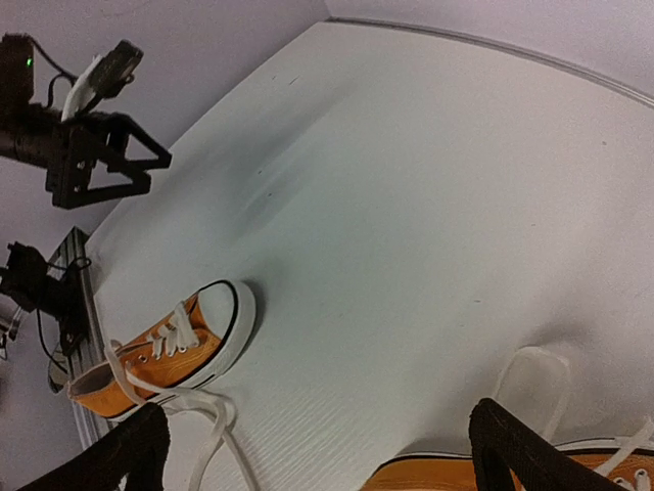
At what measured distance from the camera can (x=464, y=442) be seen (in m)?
0.078

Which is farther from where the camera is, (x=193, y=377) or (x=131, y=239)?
(x=131, y=239)

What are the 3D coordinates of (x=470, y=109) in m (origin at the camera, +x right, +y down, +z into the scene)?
(0.179, -0.162, 0.372)

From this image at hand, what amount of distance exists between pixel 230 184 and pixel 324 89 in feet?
0.684

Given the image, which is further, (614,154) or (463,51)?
(463,51)

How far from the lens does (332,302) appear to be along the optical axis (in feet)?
1.073

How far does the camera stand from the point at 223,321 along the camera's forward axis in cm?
32.3

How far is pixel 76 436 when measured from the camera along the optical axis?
371mm

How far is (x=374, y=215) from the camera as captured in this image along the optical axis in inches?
14.01

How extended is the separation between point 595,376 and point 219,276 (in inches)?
15.48

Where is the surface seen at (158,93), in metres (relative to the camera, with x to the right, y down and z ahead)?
(-0.315, -0.299, 0.597)

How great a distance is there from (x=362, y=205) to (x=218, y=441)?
0.930 ft

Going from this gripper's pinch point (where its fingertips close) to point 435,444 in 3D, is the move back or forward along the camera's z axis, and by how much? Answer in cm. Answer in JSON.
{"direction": "forward", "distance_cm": 13.3}

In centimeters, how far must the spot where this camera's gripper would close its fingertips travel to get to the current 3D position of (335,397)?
20.1

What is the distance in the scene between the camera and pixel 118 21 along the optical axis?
47.4cm

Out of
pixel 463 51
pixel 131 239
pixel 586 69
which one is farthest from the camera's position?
pixel 131 239

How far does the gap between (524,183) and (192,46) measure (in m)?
0.625

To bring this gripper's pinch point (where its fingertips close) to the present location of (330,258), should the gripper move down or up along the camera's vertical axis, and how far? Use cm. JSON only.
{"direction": "up", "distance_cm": 3.9}

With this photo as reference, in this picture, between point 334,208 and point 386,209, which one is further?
point 334,208

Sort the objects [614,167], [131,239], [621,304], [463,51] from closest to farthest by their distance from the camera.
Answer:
1. [621,304]
2. [614,167]
3. [463,51]
4. [131,239]

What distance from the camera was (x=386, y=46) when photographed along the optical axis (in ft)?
1.690

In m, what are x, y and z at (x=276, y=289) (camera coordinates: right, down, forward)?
(-0.045, 0.045, 0.362)

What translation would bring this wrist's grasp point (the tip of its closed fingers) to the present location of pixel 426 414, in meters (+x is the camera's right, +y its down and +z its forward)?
(0.080, 0.078, 0.148)

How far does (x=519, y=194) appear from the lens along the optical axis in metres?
0.295

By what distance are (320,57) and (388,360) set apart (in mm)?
534

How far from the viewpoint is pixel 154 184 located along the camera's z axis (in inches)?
23.64

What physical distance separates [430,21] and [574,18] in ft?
0.894
